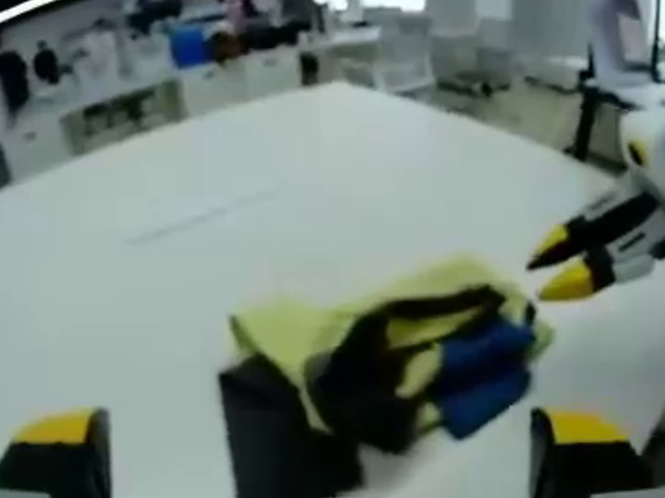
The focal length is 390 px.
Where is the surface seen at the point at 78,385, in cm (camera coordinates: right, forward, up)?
(-24.8, 31.2, -13.6)

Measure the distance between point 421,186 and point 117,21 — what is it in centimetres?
634.4

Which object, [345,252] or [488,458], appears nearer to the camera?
[488,458]

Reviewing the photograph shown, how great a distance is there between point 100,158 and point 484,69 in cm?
329.5

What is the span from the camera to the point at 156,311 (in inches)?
15.66

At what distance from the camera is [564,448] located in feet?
0.267

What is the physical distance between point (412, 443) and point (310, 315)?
0.141m

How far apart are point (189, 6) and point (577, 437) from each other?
6529 millimetres

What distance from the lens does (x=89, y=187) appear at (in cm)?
71.6

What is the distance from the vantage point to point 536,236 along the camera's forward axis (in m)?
0.458

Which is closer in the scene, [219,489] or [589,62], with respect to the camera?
[219,489]

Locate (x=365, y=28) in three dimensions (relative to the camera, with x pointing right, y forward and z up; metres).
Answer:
(0.375, 3.730, 2.349)

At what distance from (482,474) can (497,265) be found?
0.246 m

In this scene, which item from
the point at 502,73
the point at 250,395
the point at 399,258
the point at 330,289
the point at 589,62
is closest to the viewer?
the point at 250,395

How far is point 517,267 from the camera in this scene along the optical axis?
0.412 m

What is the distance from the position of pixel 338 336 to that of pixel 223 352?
0.363ft

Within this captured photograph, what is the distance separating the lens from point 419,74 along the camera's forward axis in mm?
2374

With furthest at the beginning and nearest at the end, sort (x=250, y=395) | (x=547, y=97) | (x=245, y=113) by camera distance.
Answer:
(x=547, y=97)
(x=245, y=113)
(x=250, y=395)

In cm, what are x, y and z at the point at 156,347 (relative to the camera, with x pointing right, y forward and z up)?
(-17.4, 35.6, -9.8)

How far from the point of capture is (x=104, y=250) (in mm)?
508

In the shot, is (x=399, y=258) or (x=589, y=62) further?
(x=589, y=62)

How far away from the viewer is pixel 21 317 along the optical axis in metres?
0.394

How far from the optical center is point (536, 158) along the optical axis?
65.3 cm
